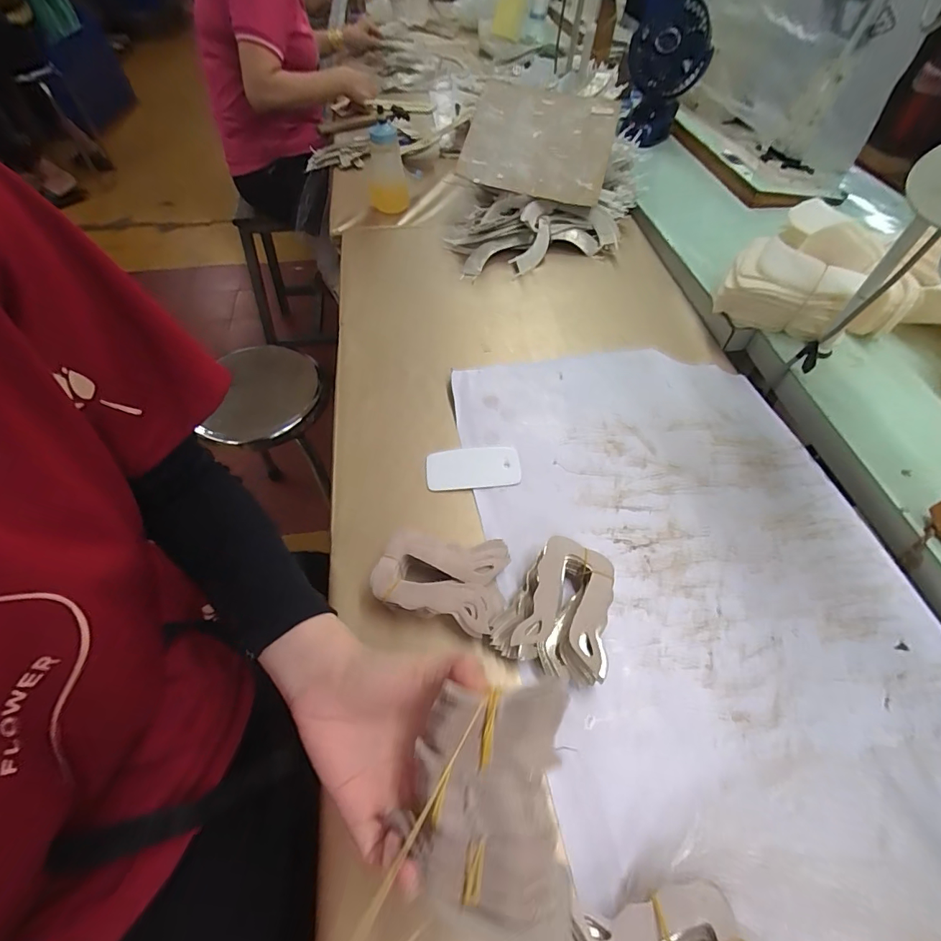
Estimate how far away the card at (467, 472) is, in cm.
51.3
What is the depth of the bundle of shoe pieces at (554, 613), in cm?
40.9
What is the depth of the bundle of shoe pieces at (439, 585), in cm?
42.4
